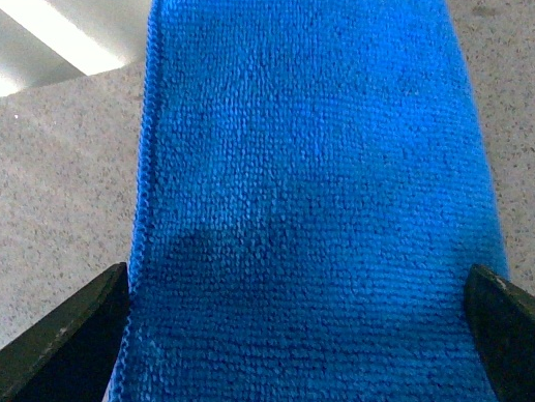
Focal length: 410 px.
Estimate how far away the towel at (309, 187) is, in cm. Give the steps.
Actual size ≈ 9.5 cm
Edges: (139, 187), (492, 187)
Size in the image = 492 - 139 = 353 px
Depth = focal length · actual size / size in the image = 410 · 9.5 / 353 = 11.0 cm
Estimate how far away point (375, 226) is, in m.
0.103
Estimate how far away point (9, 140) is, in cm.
44.2
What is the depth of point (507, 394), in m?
0.083
